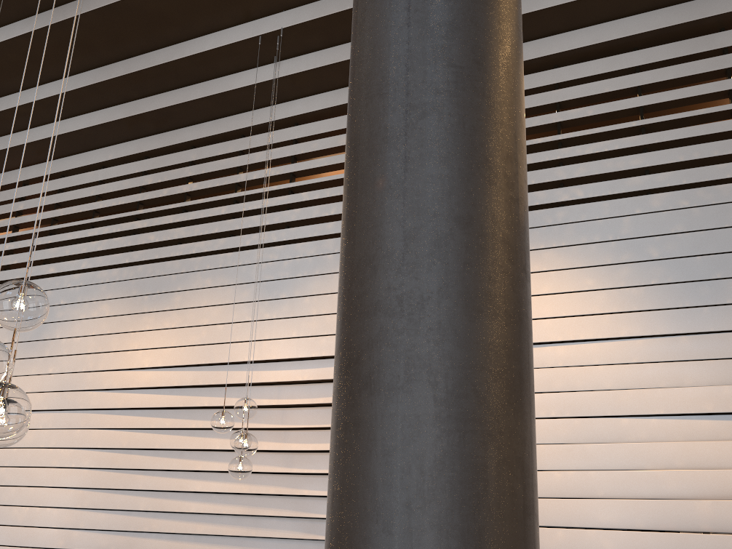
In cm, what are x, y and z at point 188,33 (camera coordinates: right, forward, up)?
(-160, 601, 215)

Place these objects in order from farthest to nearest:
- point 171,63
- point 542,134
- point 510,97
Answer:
1. point 542,134
2. point 171,63
3. point 510,97

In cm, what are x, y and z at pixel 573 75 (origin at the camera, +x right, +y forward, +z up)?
(165, 530, 157)

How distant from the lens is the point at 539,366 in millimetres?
4506

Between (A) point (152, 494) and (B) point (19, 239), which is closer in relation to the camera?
(A) point (152, 494)

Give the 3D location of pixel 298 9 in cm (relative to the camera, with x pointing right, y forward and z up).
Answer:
(-57, 565, 221)

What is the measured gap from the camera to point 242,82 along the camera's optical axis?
611 centimetres

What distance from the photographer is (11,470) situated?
594 centimetres

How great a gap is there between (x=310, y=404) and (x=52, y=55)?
4.19 m

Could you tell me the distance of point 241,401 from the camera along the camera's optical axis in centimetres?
457

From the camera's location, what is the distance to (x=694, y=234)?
14.5ft

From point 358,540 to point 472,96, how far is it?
32.1 inches

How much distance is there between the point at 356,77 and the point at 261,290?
4367 millimetres

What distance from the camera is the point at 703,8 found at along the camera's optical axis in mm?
4929

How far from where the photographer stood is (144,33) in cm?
604

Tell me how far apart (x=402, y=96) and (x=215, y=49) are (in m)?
5.16

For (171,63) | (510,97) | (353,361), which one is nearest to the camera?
(353,361)

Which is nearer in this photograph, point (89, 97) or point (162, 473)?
point (162, 473)

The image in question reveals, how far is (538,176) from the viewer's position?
5.02 meters

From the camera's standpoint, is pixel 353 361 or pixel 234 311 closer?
pixel 353 361

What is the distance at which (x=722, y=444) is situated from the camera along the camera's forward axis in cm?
376

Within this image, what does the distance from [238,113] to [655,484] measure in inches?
194

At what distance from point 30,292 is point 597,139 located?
433 cm
